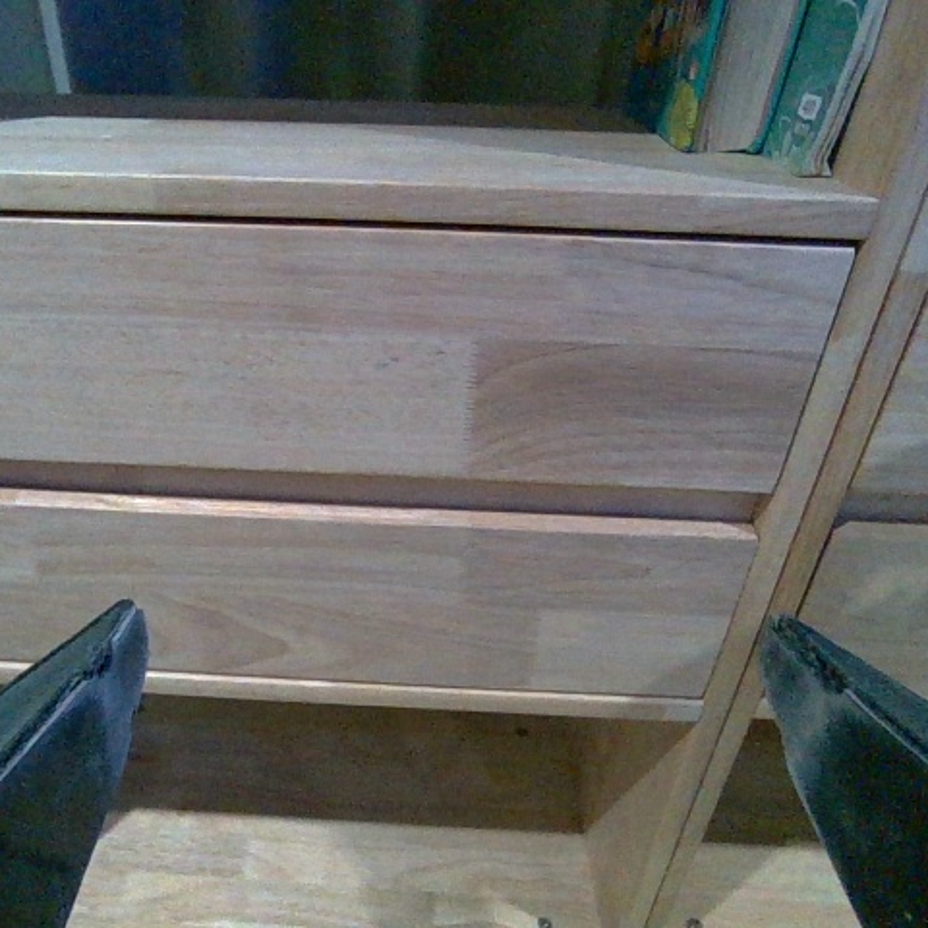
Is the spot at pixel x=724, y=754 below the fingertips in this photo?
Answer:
Yes.
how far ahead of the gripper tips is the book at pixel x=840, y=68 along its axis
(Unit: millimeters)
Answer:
Still 317 mm.
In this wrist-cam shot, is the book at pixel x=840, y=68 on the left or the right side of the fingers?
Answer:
Going by the photo, right.
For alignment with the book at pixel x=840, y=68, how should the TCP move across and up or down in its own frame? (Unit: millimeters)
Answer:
Move the gripper 201 mm to the right and 56 mm up.
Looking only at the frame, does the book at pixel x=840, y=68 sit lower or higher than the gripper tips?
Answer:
The book at pixel x=840, y=68 is higher in the frame.
